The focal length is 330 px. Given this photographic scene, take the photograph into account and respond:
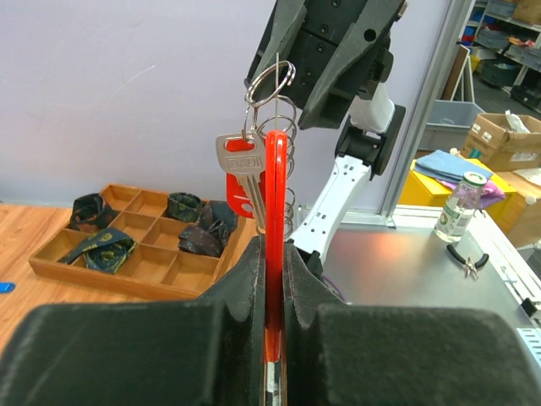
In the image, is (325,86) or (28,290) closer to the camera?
(325,86)

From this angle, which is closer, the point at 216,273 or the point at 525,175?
the point at 216,273

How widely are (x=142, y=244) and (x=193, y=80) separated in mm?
345

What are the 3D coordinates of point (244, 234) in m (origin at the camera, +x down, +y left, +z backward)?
(0.066, 0.072, -0.765)

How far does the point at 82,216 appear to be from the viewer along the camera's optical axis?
680mm

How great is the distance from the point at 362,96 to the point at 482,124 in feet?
4.420

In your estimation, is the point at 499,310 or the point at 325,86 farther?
the point at 499,310

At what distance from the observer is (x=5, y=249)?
2.206ft

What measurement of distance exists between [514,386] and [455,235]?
856 mm

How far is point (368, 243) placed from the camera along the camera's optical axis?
0.776 m

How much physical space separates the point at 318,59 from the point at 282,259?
178mm

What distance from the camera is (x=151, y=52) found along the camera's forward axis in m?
0.636

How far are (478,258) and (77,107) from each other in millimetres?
957

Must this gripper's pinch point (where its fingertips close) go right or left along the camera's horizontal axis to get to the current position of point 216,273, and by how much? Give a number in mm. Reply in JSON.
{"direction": "left", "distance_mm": 110}

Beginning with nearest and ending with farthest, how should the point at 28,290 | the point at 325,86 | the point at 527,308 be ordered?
the point at 325,86, the point at 28,290, the point at 527,308

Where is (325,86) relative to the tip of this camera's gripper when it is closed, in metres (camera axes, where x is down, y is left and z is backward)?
(-0.087, -0.029, -0.040)

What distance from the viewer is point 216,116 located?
0.714 meters

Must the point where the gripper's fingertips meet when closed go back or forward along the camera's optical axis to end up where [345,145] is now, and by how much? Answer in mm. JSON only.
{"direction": "forward", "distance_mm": 437}

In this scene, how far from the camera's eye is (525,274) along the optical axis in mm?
728

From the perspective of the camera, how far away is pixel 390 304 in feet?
2.096

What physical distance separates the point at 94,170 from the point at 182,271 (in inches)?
14.38

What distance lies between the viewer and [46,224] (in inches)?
29.15

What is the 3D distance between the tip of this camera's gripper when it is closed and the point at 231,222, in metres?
0.552

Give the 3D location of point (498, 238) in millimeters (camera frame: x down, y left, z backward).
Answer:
(83, -558, -819)

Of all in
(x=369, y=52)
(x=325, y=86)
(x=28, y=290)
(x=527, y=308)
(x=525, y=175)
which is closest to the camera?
(x=325, y=86)

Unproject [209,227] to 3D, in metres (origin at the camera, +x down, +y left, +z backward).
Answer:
(0.043, 0.134, -0.668)

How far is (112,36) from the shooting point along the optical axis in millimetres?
620
